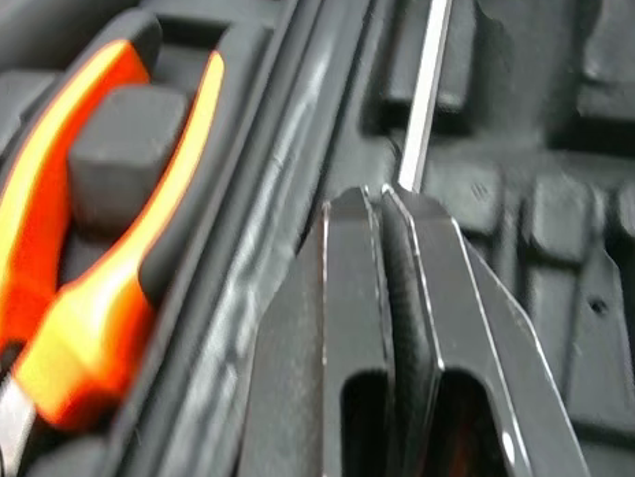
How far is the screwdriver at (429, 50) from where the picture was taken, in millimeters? I'd estimate 140 millimeters.
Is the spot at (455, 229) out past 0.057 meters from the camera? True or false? True.
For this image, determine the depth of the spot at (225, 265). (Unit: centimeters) I'd say 10.1 centimeters.
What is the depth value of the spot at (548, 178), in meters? Its depth is about 0.112 meters.
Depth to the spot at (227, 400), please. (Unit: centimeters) Somewhere near 9.0 centimeters.
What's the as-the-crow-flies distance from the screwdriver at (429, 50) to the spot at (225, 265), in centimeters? The distance is about 8.2 centimeters.
